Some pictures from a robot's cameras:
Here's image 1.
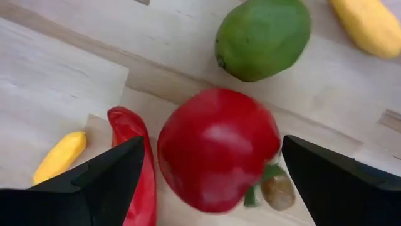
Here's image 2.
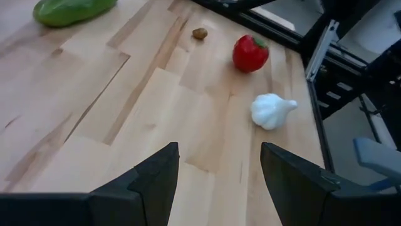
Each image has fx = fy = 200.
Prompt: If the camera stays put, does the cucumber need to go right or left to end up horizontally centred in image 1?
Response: left

